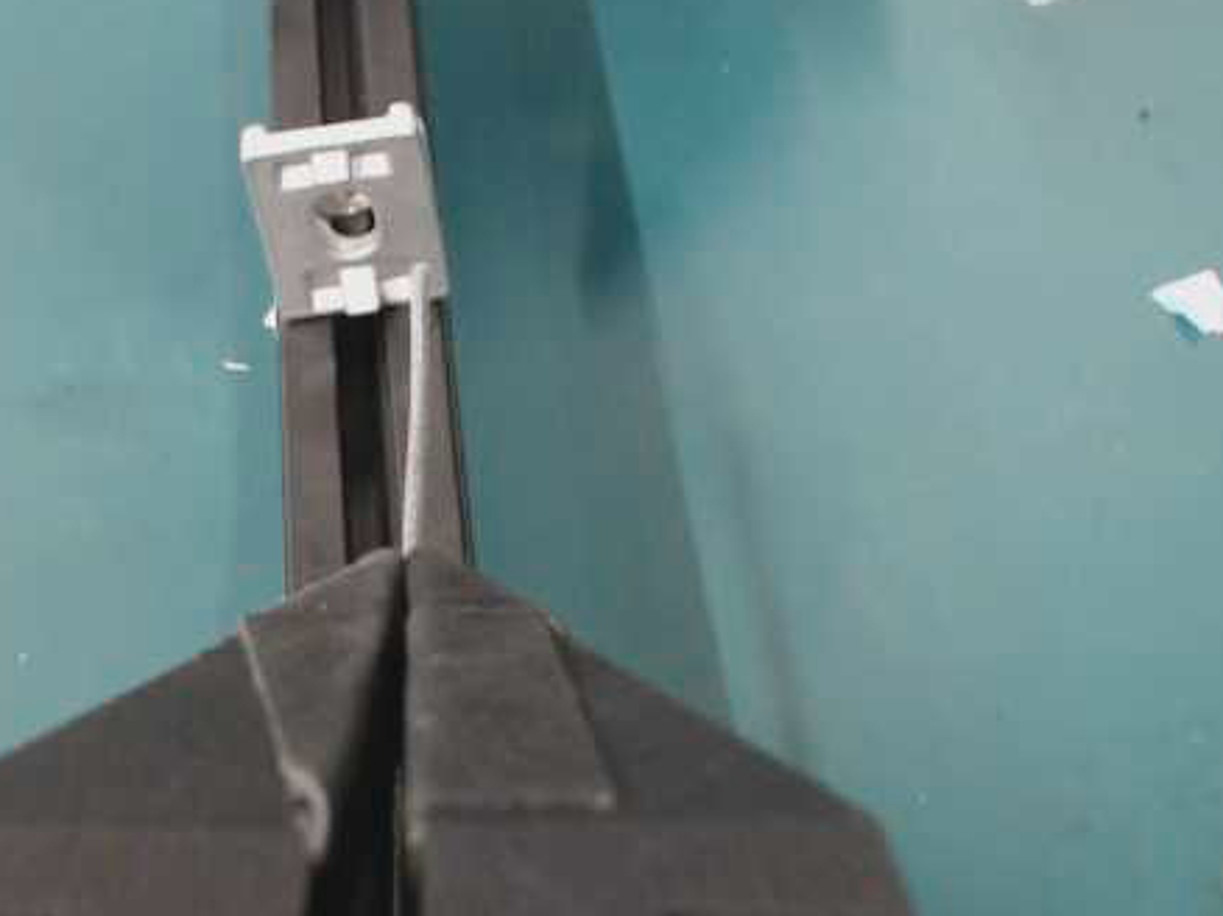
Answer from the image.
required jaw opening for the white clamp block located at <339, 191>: 0.019 metres
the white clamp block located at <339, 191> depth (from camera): 0.197 metres
